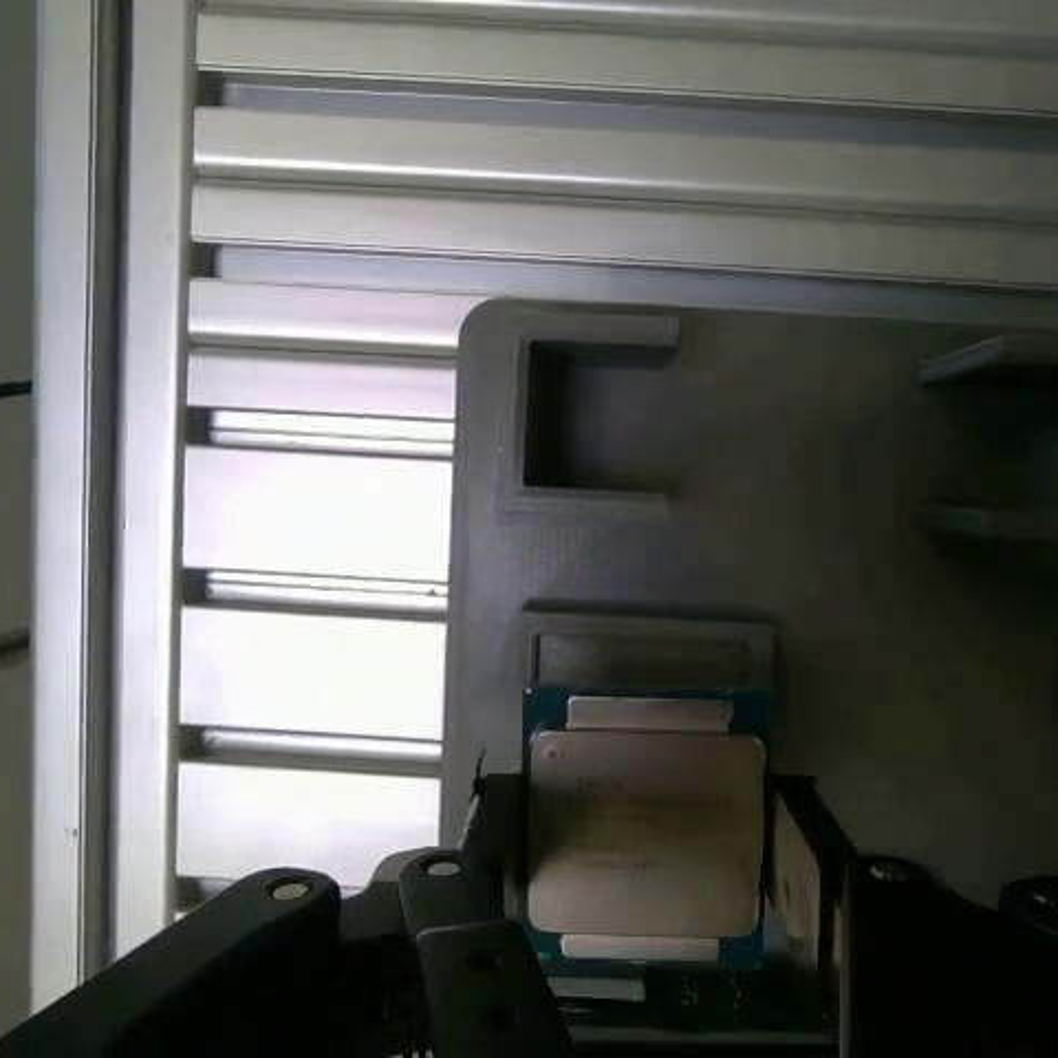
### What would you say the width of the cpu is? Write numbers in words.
Forty-three millimetres

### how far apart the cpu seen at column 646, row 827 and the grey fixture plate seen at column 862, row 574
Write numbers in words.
Eighty-five millimetres

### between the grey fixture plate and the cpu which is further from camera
The grey fixture plate

